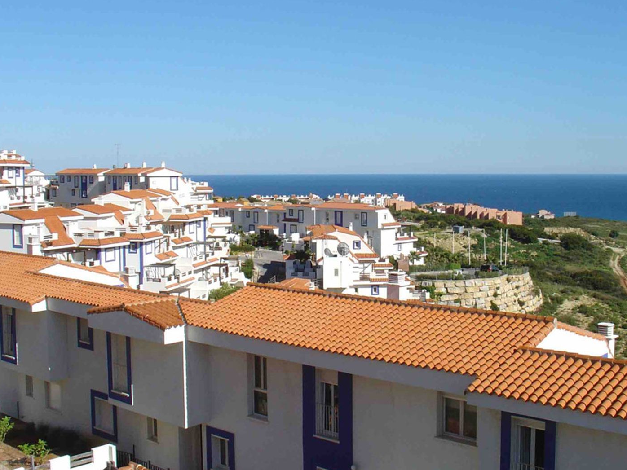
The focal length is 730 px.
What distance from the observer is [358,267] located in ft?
159

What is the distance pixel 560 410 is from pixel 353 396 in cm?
424

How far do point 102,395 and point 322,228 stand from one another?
41.5 m

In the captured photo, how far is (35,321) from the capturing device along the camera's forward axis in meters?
18.9

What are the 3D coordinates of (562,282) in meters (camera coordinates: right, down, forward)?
(21.51, 4.13, 62.55)

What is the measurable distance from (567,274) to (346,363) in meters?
57.5

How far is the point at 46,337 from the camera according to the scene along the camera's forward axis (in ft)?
60.8

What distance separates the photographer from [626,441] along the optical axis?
951 centimetres

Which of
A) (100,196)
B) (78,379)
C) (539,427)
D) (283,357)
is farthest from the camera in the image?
(100,196)

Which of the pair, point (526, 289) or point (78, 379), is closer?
point (78, 379)

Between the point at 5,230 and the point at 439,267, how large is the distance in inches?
1209

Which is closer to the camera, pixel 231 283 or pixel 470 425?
pixel 470 425

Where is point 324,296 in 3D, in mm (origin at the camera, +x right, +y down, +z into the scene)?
(244, 1274, 15311)

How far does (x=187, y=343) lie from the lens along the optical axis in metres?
15.2

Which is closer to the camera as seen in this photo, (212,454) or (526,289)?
(212,454)

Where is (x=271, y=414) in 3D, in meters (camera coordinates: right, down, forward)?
(-0.82, 3.52, 14.48)

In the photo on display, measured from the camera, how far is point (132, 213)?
55678 mm

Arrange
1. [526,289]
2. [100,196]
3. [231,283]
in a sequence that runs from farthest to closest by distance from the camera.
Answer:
1. [100,196]
2. [526,289]
3. [231,283]

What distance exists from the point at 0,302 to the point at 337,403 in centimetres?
1041

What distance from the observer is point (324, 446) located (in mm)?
13528

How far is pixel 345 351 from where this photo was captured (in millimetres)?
12720

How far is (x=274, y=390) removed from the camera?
47.5ft

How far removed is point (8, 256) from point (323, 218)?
156 feet
